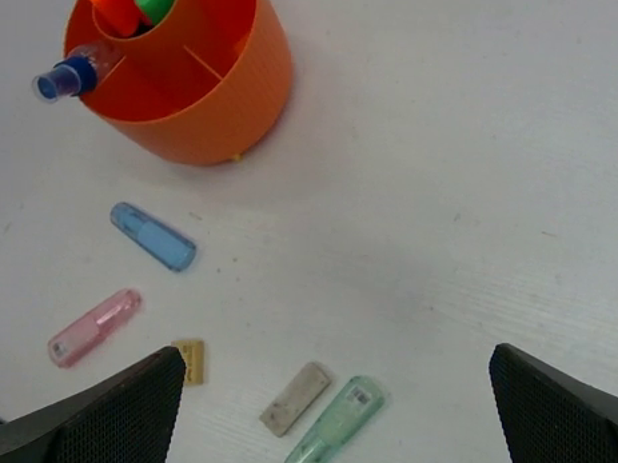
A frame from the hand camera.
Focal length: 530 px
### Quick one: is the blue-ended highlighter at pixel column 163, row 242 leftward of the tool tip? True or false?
True.

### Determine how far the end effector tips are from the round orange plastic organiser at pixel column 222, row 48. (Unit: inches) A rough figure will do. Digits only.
12

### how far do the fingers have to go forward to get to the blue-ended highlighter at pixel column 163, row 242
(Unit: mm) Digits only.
205

